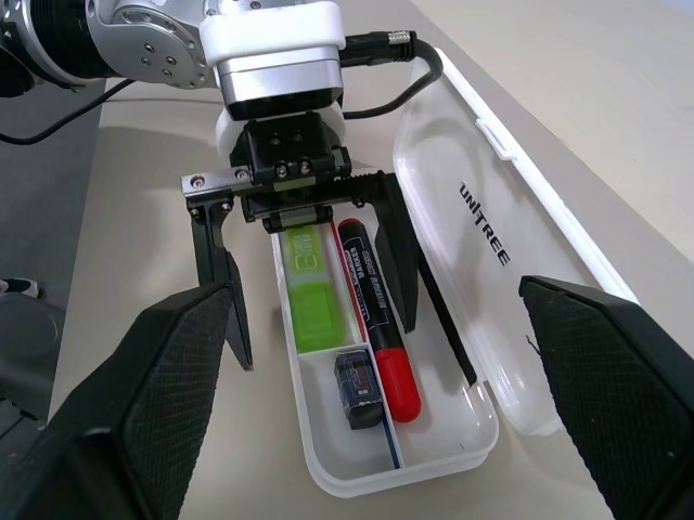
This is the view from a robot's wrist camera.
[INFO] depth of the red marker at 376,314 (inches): 9
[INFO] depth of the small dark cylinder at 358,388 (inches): 8
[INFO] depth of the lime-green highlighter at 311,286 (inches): 9
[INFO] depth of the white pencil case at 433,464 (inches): 7
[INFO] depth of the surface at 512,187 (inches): 7
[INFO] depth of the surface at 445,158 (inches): 9
